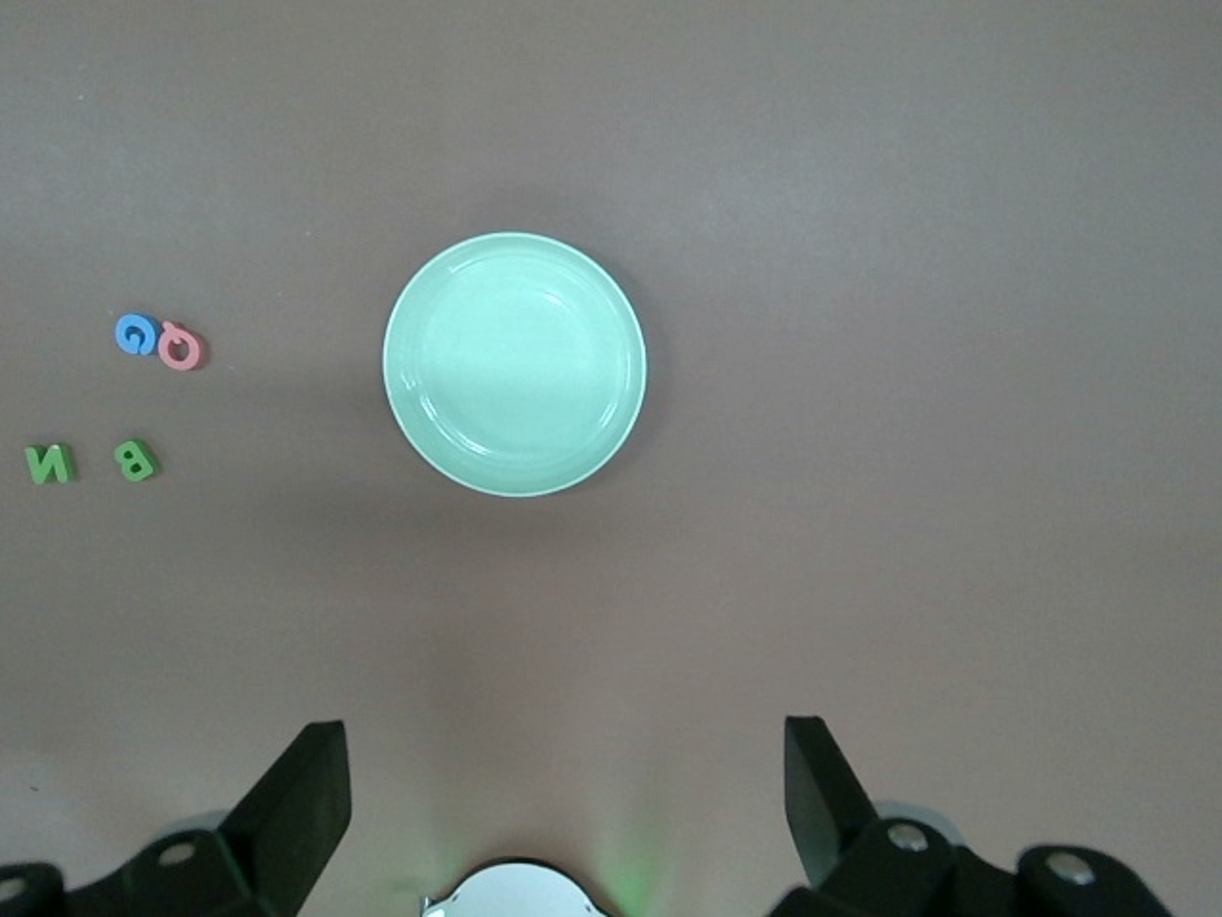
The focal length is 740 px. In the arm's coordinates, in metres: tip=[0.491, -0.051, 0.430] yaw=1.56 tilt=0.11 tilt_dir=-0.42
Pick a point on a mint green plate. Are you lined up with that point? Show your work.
Mint green plate: pixel (516, 344)
Going straight down, the gripper lands at: (619, 421)
Gap right in the picture: about -0.080 m
Gap up in the picture: about 0.059 m
Picture right, in the arm's axes = (cos(yaw), sin(yaw)) = (cos(1.56), sin(1.56)) = (0.011, 1.000)
Picture up, in the arm's axes = (-sin(yaw), cos(yaw)) = (-1.000, 0.011)
Move = gap right * picture right + gap up * picture up = -0.080 * (0.011, 1.000) + 0.059 * (-1.000, 0.011) = (-0.060, -0.079) m
Target = tip + move = (0.491, -0.051) + (-0.060, -0.079) = (0.431, -0.130) m
Length of the move = sqrt((-0.060)^2 + (-0.079)^2) = 0.099 m
Lined up (within 0.02 m)? 0.099 >= 0.02, so no
